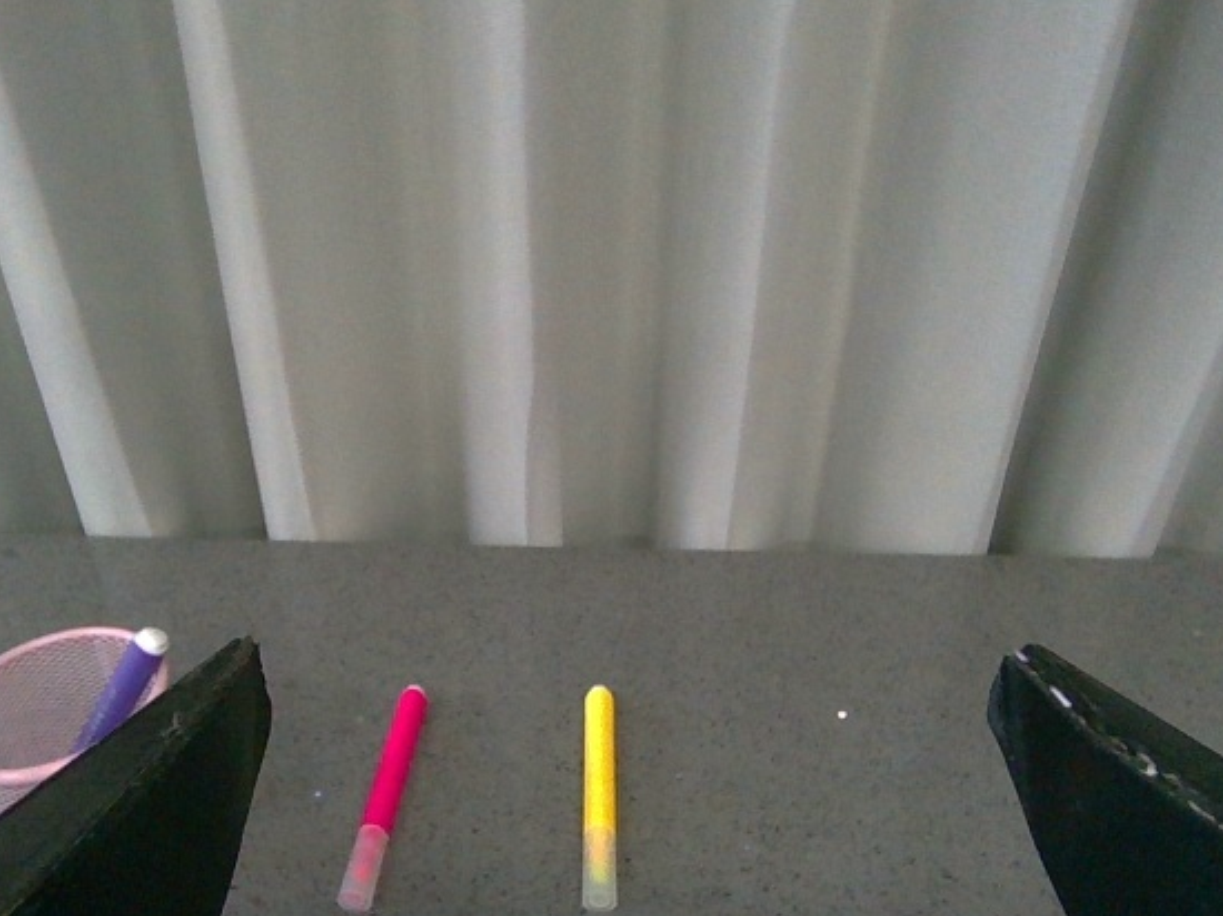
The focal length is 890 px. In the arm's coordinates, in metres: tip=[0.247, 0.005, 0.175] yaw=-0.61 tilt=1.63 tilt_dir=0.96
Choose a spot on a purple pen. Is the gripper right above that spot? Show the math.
Purple pen: pixel (145, 654)
Where the gripper would land: below the picture
Offset right in the picture ≈ -0.182 m
Offset up in the picture ≈ 0.218 m
Picture right, in the arm's axes = (cos(yaw), sin(yaw)) = (cos(-0.61), sin(-0.61)) = (0.820, -0.573)
Picture up, in the arm's axes = (-sin(yaw), cos(yaw)) = (0.573, 0.820)
Move = offset right * picture right + offset up * picture up = -0.182 * (0.820, -0.573) + 0.218 * (0.573, 0.820) = (-0.024, 0.283) m
Target = tip + move = (0.247, 0.005) + (-0.024, 0.283) = (0.223, 0.288) m
Length of the move = sqrt((-0.024)^2 + 0.283^2) = 0.284 m
Lined up (within 0.02 m)? 0.284 >= 0.02, so no
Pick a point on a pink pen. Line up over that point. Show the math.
Pink pen: pixel (376, 825)
Where the gripper would land: below the picture
Offset right in the picture ≈ -0.096 m
Offset up in the picture ≈ 0.222 m
Picture right, in the arm's axes = (cos(yaw), sin(yaw)) = (cos(-0.61), sin(-0.61)) = (0.820, -0.573)
Picture up, in the arm's axes = (-sin(yaw), cos(yaw)) = (0.573, 0.820)
Move = offset right * picture right + offset up * picture up = -0.096 * (0.820, -0.573) + 0.222 * (0.573, 0.820) = (0.048, 0.237) m
Target = tip + move = (0.247, 0.005) + (0.048, 0.237) = (0.295, 0.242) m
Length of the move = sqrt(0.048^2 + 0.237^2) = 0.242 m
Lined up already (within 0.02 m)? 0.242 >= 0.02, so no
